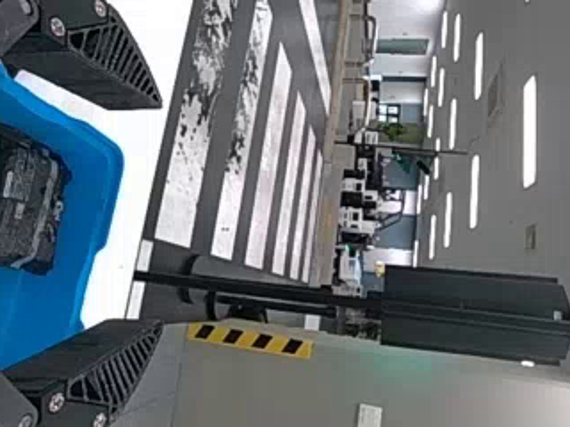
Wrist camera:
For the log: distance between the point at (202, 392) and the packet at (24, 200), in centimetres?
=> roughly 226.7 centimetres
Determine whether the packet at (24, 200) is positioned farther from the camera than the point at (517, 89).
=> nope
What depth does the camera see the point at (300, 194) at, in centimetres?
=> roughly 536.6 centimetres
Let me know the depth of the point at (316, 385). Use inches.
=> roughly 87.8 inches
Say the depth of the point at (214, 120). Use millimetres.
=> roughly 2586 millimetres
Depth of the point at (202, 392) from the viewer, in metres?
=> roughly 2.359 metres
